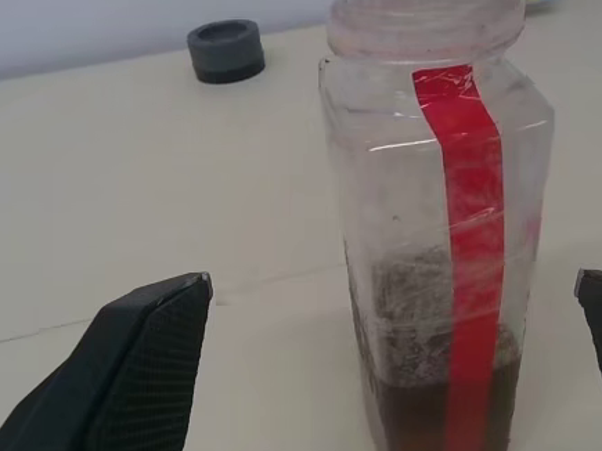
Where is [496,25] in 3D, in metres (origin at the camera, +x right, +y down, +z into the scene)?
(0.037, -0.038, 0.101)

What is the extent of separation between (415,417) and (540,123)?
88 mm

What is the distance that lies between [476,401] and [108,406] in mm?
112

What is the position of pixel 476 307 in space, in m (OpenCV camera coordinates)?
(0.041, 0.019, 0.125)

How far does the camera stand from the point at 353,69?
4.45 inches

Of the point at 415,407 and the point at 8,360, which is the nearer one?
the point at 415,407

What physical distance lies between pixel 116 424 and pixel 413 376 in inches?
3.59

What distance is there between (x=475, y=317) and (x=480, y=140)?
0.046 meters

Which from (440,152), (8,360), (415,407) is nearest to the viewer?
(440,152)

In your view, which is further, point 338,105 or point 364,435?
point 364,435

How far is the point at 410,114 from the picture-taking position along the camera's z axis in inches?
4.13

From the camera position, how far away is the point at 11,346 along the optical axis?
0.850ft

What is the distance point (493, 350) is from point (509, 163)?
55 millimetres

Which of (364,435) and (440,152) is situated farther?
(364,435)

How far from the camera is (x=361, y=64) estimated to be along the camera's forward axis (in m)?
0.109

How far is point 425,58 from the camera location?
3.98 inches

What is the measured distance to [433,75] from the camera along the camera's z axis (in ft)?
0.341

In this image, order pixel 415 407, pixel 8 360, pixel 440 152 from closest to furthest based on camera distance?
pixel 440 152, pixel 415 407, pixel 8 360

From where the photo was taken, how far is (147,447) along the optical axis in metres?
0.072

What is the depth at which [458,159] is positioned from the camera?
103mm

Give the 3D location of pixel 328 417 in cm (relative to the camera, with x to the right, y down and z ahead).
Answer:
(1.0, 7.1, 20.0)

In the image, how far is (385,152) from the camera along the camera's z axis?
105mm
